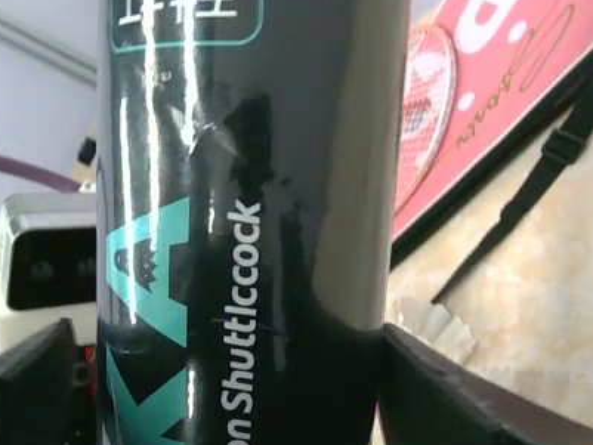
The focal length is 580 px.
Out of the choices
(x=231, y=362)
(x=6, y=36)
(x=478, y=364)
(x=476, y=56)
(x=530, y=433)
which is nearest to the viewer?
(x=530, y=433)

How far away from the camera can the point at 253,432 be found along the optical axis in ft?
0.341

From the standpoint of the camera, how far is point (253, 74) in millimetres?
98

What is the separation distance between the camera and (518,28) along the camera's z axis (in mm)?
512

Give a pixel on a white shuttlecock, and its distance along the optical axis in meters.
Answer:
(438,330), 0.460 meters

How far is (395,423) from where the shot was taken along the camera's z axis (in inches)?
4.92

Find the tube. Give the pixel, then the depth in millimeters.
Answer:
(252,195), 100 millimeters

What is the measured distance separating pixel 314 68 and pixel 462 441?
65mm

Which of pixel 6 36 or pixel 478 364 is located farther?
pixel 6 36

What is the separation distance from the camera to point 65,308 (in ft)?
0.716

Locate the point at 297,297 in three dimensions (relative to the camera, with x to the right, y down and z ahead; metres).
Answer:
(0.000, 0.014, 0.104)

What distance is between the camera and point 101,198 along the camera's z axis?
0.381ft

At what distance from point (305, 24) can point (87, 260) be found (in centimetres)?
15.3

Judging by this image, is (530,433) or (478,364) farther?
(478,364)

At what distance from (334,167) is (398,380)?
49mm

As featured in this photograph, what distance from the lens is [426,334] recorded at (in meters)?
0.467

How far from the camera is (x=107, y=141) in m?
0.111

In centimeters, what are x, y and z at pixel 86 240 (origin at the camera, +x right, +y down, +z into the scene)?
(-8.0, 0.7, 21.4)

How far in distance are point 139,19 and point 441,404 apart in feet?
0.280
